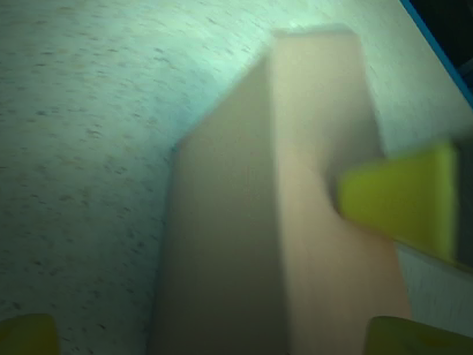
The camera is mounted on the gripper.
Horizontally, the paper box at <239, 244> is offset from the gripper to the right.
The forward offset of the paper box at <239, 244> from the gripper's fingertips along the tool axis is seventy-two millimetres.
